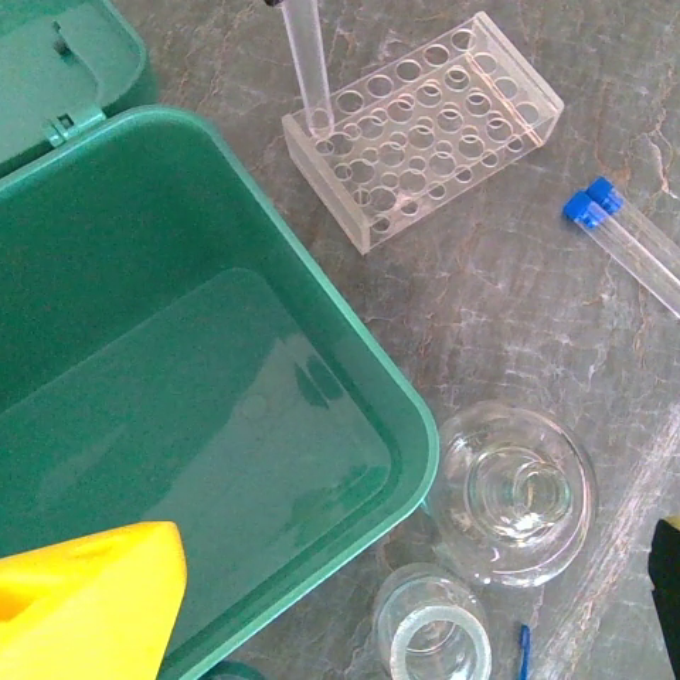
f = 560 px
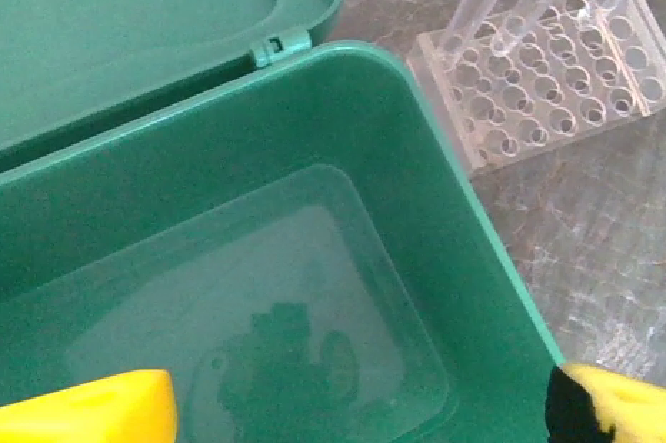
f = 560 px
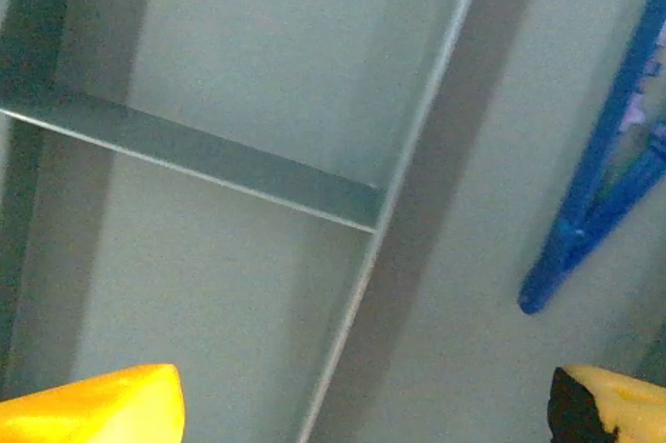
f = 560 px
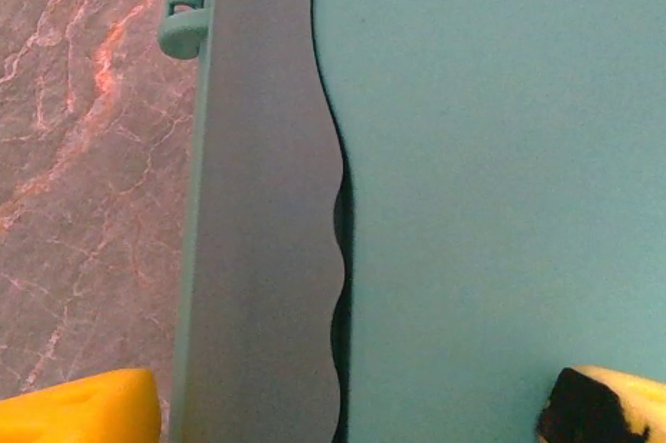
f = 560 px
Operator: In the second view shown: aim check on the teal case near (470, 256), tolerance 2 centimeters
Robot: No.
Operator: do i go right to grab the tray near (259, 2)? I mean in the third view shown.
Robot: No.
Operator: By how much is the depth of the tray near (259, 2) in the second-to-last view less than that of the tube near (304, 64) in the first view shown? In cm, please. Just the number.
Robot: 13.4
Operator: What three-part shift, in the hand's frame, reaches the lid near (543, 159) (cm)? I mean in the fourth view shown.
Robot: 3.1 to the right, then 3.5 up, then 1.8 forward
